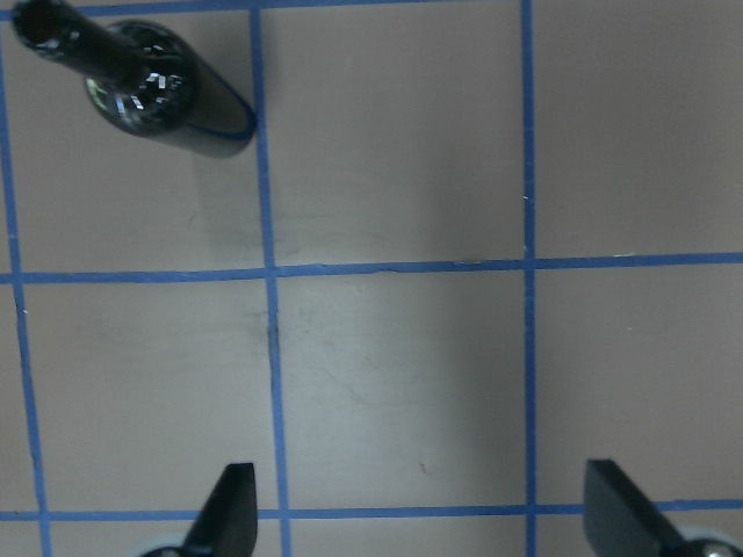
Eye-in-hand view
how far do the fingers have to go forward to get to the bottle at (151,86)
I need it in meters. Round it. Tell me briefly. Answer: 0.17 m forward.
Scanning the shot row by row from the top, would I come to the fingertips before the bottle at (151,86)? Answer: No.
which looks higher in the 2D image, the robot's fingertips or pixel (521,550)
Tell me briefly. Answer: The robot's fingertips are higher in the 2D image.
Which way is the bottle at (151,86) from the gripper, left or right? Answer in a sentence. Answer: I'd say left.
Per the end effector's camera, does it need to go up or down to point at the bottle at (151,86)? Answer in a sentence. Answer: That's a move up.
